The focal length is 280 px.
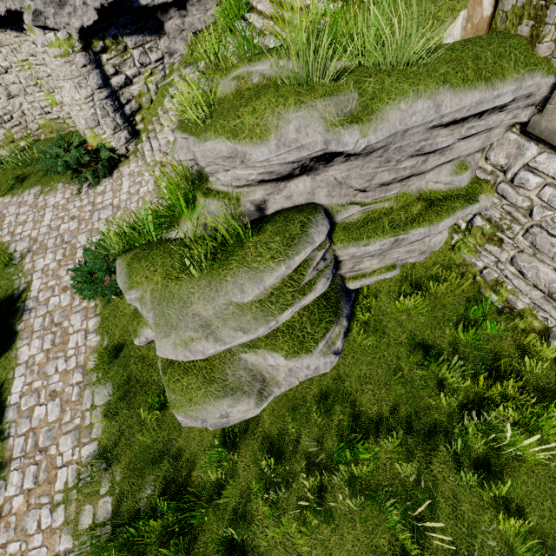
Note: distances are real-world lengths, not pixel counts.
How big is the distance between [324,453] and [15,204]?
41.3 feet

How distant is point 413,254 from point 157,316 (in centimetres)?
442

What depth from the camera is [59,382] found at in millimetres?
6086

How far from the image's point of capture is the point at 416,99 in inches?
136

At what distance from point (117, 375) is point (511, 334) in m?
7.88

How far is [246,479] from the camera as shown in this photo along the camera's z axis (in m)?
4.79

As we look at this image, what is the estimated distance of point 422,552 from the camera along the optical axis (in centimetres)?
371

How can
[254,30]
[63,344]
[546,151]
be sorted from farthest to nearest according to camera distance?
[254,30] → [63,344] → [546,151]

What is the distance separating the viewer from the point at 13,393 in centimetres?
616

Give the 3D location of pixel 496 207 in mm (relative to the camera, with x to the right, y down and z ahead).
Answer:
(3749, -1215, 4770)

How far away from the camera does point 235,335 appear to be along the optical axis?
3781mm

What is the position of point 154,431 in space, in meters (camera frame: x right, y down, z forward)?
(-2.42, 3.00, 5.45)

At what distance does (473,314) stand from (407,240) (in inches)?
89.9

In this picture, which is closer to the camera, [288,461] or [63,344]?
[288,461]

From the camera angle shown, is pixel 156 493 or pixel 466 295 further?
pixel 466 295

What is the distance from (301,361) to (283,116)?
3370 millimetres

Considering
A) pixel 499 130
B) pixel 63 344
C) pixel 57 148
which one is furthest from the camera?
pixel 57 148

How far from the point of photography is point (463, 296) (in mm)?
5766

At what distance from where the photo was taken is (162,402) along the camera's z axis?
5.74m

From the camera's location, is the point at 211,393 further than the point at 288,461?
No

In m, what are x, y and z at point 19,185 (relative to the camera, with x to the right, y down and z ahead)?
(-9.72, -3.48, 10.45)

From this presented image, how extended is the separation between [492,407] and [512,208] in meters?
3.33

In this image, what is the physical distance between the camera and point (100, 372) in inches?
230
